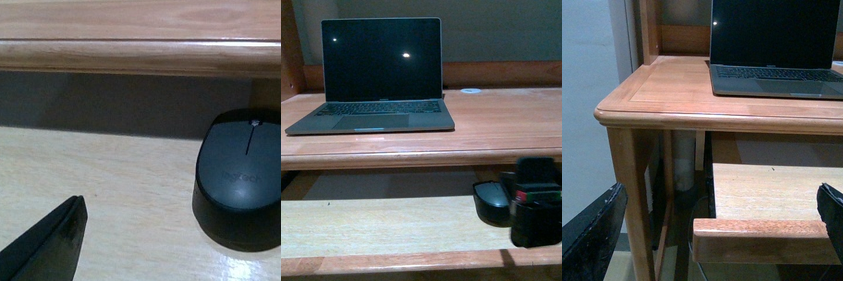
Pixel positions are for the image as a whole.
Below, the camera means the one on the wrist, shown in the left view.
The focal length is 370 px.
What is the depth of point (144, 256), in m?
0.20
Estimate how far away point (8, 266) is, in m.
0.07
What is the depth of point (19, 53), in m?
0.22
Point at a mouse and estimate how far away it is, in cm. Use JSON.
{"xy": [250, 175], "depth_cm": 19.1}
